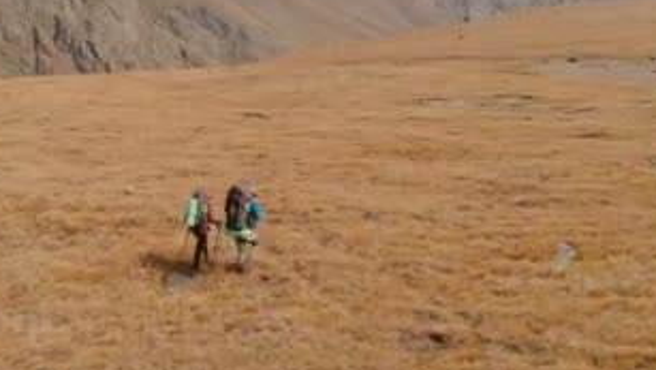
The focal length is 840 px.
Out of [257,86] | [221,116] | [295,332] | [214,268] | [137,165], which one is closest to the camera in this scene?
[295,332]

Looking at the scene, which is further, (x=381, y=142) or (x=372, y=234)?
(x=381, y=142)

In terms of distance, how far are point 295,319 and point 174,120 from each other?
32.7 meters

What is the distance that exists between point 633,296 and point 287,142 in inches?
941

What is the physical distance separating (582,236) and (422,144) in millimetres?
15586

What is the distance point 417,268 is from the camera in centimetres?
2490

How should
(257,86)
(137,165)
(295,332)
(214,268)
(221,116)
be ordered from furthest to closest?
(257,86) → (221,116) → (137,165) → (214,268) → (295,332)

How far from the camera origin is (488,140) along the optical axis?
43033 mm

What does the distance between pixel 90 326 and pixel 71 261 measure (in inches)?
195

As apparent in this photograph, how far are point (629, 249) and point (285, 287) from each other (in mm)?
10498

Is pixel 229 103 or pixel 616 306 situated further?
pixel 229 103

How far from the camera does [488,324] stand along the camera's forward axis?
2113 cm

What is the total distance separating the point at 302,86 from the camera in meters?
67.8

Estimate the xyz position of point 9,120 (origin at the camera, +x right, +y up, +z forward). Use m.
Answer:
(-20.11, 4.07, 51.60)

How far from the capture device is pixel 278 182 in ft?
114

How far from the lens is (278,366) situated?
1888 cm

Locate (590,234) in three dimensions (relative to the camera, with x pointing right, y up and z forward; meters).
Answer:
(8.20, -1.56, 27.49)

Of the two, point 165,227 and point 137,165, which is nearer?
point 165,227

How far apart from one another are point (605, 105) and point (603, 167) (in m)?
18.5

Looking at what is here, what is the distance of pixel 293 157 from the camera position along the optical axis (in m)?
40.1

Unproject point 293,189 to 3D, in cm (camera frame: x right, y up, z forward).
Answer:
(-140, -17, 3376)

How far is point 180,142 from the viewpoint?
44598 millimetres

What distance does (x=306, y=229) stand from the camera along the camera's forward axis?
28.6 metres
